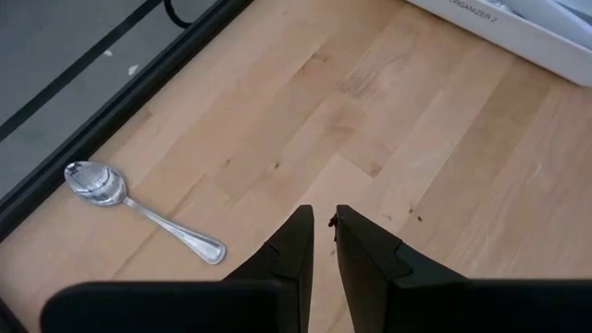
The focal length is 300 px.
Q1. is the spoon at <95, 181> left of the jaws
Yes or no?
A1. Yes

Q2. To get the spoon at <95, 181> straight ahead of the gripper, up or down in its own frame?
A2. Down

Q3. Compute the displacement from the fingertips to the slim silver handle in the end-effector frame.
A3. Left: 9.8cm, down: 11.1cm, forward: 14.7cm

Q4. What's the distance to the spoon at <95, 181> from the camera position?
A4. About 28.8cm

